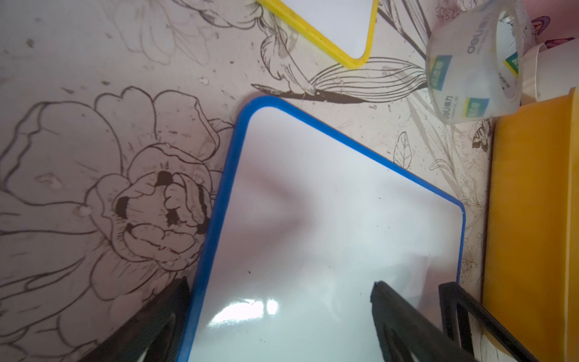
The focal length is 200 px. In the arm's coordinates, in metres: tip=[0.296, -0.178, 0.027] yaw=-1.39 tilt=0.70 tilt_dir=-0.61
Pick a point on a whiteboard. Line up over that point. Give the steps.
Whiteboard: pixel (326, 221)
Spot straight below the gripper: (261, 274)
Gap right in the picture: about 0.048 m
Gap up in the picture: about 0.023 m
Picture right, in the arm's axes = (cos(yaw), sin(yaw)) = (cos(-1.39), sin(-1.39)) = (0.180, -0.984)
Picture up, in the arm's axes = (-sin(yaw), cos(yaw)) = (0.984, 0.180)
Move = gap right * picture right + gap up * picture up = 0.048 * (0.180, -0.984) + 0.023 * (0.984, 0.180) = (0.031, -0.043) m
New position = tip + move = (0.296, -0.178) + (0.031, -0.043) = (0.327, -0.221) m
Distance to move = sqrt(0.031^2 + (-0.043)^2) = 0.053 m
Lined up before the move (within 0.02 m)? 0.053 >= 0.02, so no
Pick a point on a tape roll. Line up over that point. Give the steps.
Tape roll: pixel (475, 48)
Spot straight below the gripper: (261, 274)
Gap right in the picture: about 0.190 m
Gap up in the picture: about 0.155 m
Picture right, in the arm's axes = (cos(yaw), sin(yaw)) = (cos(-1.39), sin(-1.39)) = (0.180, -0.984)
Picture up, in the arm's axes = (-sin(yaw), cos(yaw)) = (0.984, 0.180)
Move = gap right * picture right + gap up * picture up = 0.190 * (0.180, -0.984) + 0.155 * (0.984, 0.180) = (0.187, -0.159) m
New position = tip + move = (0.296, -0.178) + (0.187, -0.159) = (0.483, -0.337) m
Distance to move = sqrt(0.187^2 + (-0.159)^2) = 0.245 m
Lined up before the move (within 0.02 m)? 0.245 >= 0.02, so no
